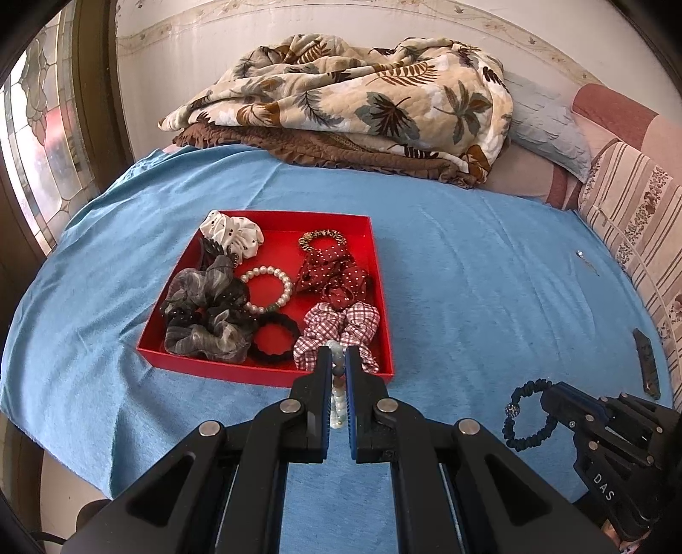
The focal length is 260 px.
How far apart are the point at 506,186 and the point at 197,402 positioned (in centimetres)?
80.0

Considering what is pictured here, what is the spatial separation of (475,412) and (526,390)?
70 mm

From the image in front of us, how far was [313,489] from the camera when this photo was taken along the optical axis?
15.7cm

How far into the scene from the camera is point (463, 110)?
1.446ft

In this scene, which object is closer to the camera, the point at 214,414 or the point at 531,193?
the point at 214,414

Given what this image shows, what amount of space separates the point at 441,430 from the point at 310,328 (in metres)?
0.177

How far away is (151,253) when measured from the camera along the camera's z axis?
0.317 meters

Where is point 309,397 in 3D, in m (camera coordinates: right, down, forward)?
(-0.010, 0.038, 0.082)

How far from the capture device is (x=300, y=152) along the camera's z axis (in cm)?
55.1

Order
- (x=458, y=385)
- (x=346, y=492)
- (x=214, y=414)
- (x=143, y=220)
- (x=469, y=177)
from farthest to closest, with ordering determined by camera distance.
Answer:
1. (x=469, y=177)
2. (x=143, y=220)
3. (x=458, y=385)
4. (x=214, y=414)
5. (x=346, y=492)

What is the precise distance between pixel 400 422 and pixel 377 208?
41.4 centimetres

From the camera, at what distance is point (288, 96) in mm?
496

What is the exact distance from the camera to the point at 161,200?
423mm

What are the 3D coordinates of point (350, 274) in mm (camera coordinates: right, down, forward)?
(13, -12, 279)

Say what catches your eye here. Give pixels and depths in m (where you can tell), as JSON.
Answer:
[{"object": "red dotted scrunchie", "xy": [333, 273], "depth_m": 0.274}, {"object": "black band", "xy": [273, 341]}, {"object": "grey scrunchie", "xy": [205, 315], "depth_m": 0.210}, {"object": "red tray", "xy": [273, 375], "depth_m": 0.198}, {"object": "checked scrunchie", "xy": [341, 328], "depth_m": 0.236}, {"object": "white scrunchie", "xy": [232, 232], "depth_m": 0.297}]

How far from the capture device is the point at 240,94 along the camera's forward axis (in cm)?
50.3

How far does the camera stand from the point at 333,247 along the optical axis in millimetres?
296

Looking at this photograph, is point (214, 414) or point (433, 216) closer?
point (214, 414)
